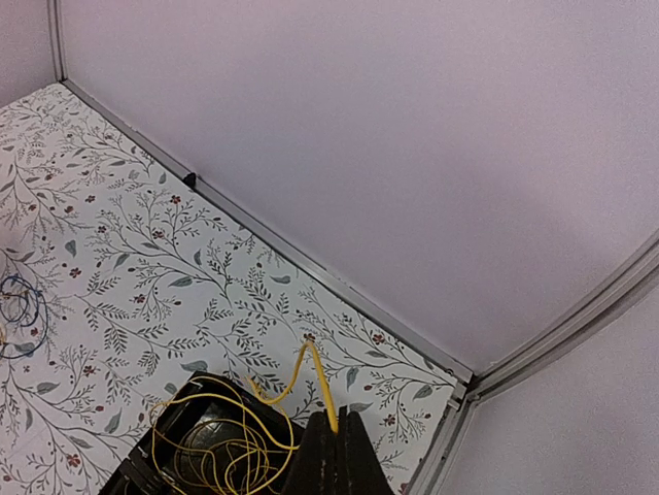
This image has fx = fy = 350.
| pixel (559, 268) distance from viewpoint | 12.3 inches |
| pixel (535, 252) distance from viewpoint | 12.6 inches |
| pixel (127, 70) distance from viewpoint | 20.7 inches |
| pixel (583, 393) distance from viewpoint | 10.0 inches |
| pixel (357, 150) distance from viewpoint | 14.8 inches |
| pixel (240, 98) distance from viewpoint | 16.7 inches |
